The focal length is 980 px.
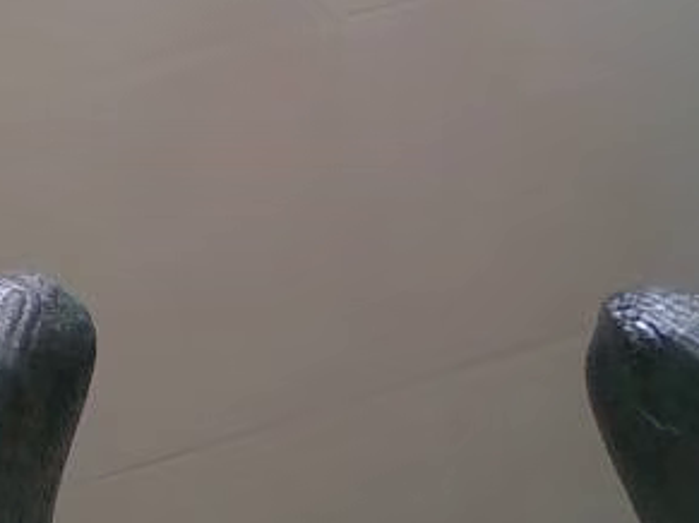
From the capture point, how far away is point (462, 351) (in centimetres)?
57.6

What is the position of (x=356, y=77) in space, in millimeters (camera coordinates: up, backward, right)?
(88, -468, 3)

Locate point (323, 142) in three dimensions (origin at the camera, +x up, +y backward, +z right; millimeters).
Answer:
(59, -482, -13)

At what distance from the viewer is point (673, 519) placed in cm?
8.9

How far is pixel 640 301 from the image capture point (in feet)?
0.319

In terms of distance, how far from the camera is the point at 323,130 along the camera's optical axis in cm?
47.8

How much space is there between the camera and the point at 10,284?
0.304 ft

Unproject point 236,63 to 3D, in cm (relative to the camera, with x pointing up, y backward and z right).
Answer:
(9.2, -44.9, -5.3)

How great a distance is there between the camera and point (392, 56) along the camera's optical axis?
0.467 m

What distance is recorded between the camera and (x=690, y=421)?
85mm

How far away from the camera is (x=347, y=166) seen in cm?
49.2

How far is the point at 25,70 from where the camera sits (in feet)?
1.393
